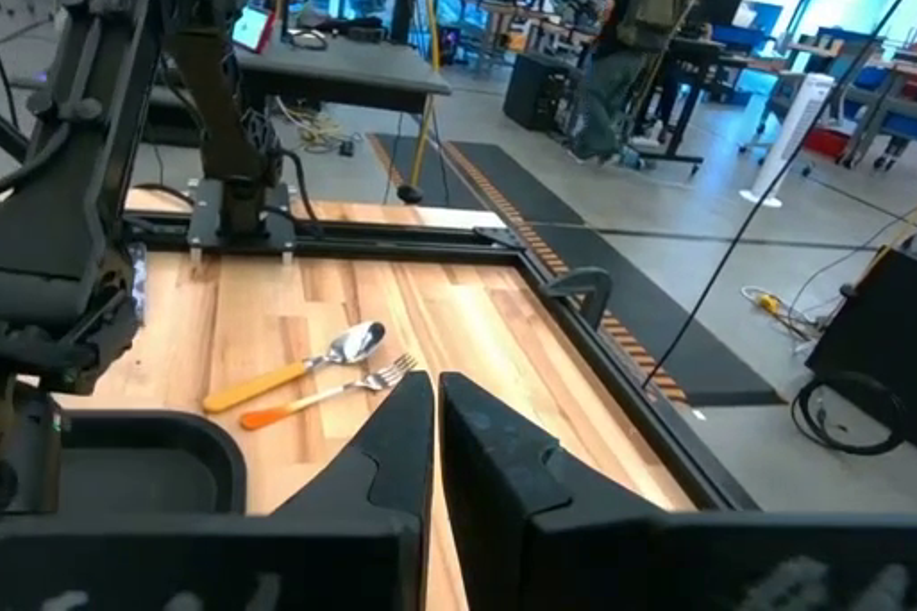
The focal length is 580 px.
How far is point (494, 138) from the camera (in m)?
4.54
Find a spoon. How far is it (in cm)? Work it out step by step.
Location: (356, 343)
Endpoints: (215, 412), (383, 331)
Span in pixels = sqrt((383 - 215)^2 + (412 - 331)^2) = 187 px
True span ≈ 17.6 cm
Depth = focal length * true span / span in pixels = 580 * 17.6 / 187 = 54.6 cm
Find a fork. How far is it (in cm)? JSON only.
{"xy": [301, 404], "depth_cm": 49.7}
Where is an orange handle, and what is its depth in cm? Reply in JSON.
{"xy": [224, 399], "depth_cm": 48.7}
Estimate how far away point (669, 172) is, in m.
4.53
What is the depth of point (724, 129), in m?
5.12
